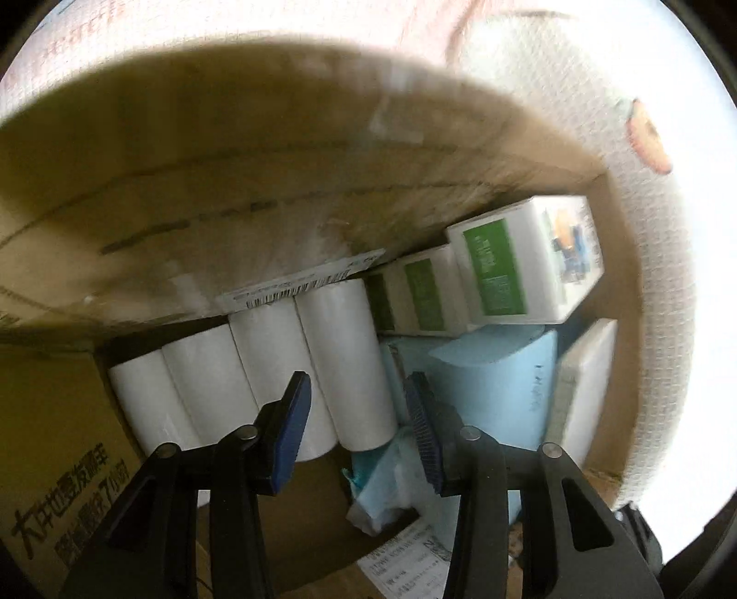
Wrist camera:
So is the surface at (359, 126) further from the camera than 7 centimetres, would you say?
No
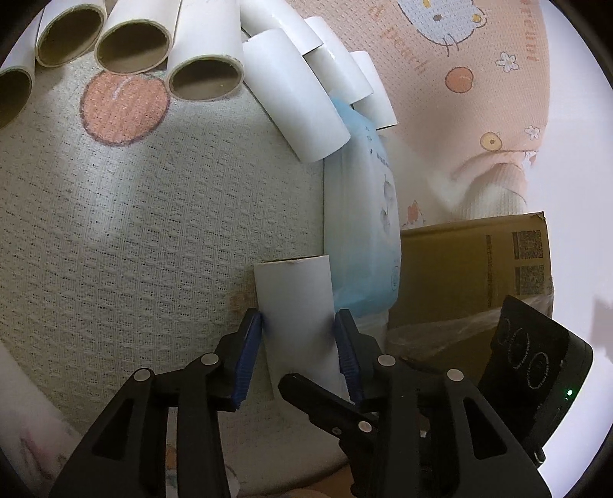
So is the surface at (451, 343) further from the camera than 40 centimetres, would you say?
No
